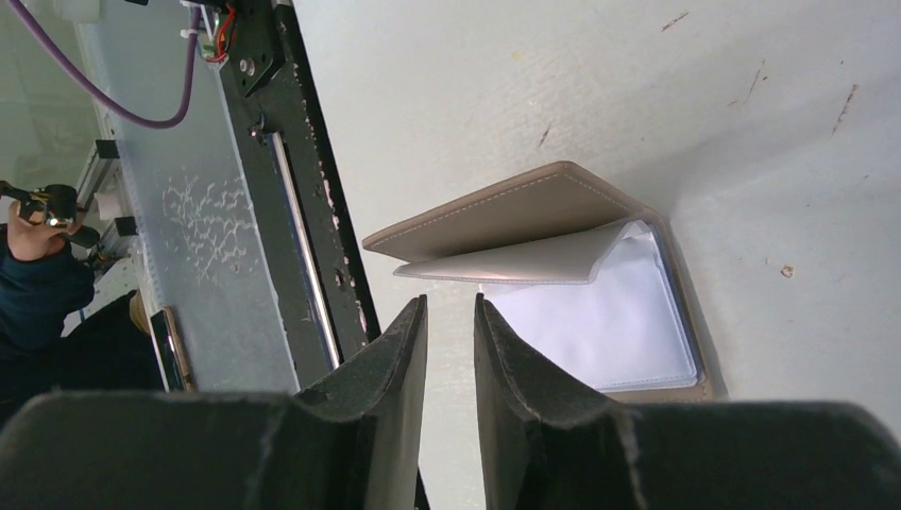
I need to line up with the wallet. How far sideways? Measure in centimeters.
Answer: 3.8 right
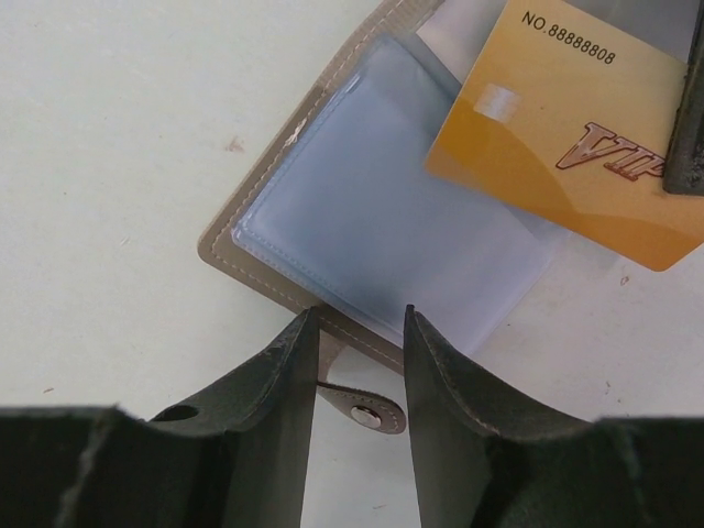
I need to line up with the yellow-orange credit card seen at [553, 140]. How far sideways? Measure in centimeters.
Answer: 5.2 right
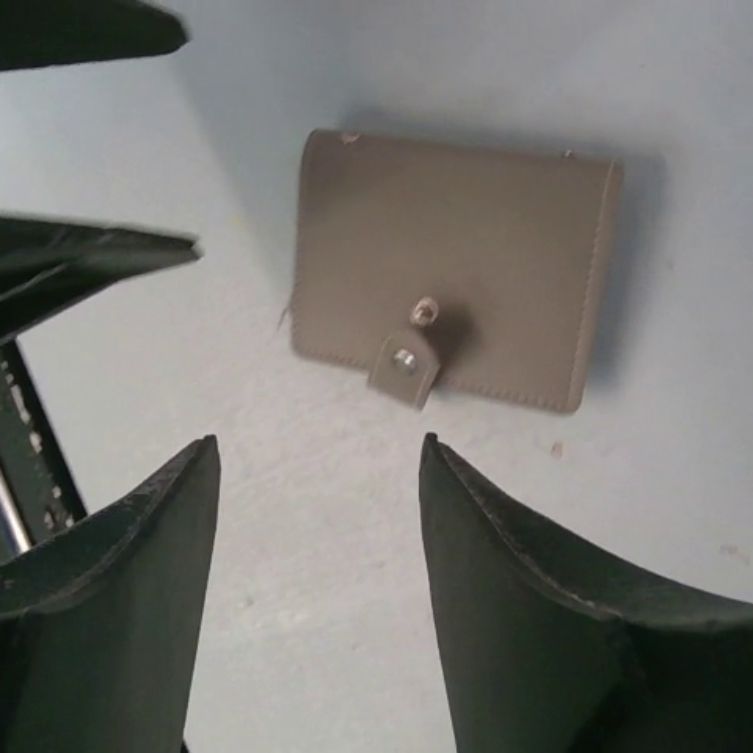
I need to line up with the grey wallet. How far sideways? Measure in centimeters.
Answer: 4.2 right
